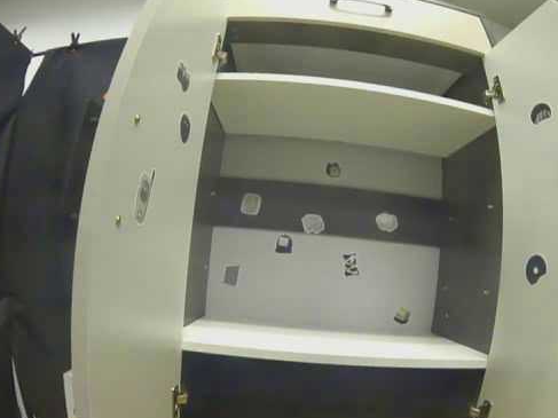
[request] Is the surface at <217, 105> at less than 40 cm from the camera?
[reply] no
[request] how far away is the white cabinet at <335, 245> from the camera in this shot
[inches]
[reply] approximately 30.0 in
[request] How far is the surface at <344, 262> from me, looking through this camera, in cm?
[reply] approximately 75.5 cm
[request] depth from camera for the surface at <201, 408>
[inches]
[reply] approximately 22.1 in
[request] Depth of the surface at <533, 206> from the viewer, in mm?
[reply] approximately 415 mm
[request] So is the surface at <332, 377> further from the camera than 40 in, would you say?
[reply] no
